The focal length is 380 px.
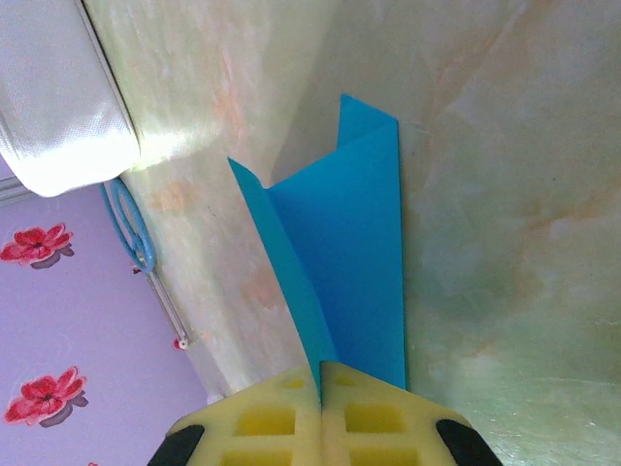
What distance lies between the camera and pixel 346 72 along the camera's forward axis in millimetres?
101

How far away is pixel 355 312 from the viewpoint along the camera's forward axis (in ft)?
0.40

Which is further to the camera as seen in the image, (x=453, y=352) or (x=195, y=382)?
(x=195, y=382)

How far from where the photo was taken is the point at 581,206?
0.222 ft

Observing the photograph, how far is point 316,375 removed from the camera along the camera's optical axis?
78mm

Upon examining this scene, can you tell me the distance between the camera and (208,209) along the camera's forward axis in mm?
241

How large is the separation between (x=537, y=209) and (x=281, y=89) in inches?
3.46

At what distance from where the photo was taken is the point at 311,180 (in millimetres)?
113

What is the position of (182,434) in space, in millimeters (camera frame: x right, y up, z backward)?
(-21, -33, -61)

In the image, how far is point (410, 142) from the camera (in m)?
0.09

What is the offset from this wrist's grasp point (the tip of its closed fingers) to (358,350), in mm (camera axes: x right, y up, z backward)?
(14, -3, -36)

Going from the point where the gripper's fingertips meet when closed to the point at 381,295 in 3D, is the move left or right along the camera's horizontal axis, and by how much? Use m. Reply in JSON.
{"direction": "right", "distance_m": 0.019}

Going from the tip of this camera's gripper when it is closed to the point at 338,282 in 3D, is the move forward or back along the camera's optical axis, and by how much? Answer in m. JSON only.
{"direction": "forward", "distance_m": 0.028}

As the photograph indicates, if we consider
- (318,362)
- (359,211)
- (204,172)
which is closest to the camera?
(318,362)

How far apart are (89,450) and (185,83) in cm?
69.4

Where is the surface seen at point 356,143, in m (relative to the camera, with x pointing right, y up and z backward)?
(0.012, 0.024, -0.102)

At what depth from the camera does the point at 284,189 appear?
0.12 meters

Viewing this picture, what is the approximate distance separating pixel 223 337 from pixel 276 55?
0.953ft

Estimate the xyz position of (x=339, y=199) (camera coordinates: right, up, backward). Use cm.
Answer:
(0.8, 1.0, -11.0)

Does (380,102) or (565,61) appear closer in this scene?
(565,61)

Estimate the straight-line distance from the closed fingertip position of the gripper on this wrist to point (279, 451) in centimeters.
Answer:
3.5

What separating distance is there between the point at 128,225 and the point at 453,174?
1.891 ft

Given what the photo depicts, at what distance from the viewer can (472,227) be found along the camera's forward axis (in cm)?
8.8

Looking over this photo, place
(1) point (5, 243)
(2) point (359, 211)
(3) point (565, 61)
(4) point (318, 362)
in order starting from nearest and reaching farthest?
1. (3) point (565, 61)
2. (4) point (318, 362)
3. (2) point (359, 211)
4. (1) point (5, 243)

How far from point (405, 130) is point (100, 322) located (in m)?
0.76

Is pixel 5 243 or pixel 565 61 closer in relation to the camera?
pixel 565 61

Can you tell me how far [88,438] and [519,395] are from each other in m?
0.76
